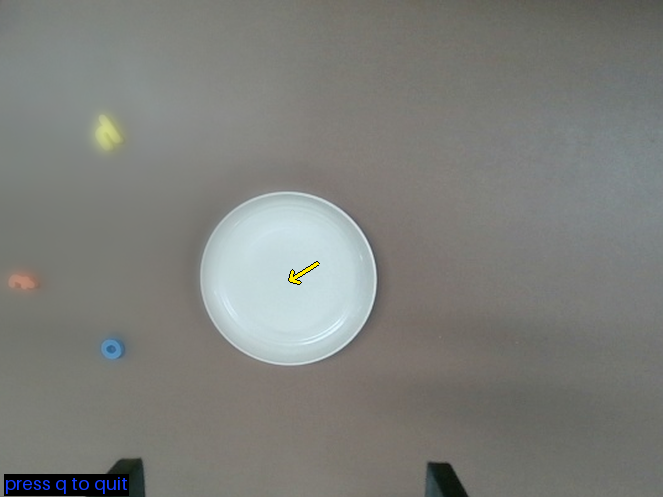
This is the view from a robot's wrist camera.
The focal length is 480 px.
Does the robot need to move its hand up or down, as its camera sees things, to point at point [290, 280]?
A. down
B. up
B
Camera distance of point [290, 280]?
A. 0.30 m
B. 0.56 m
B
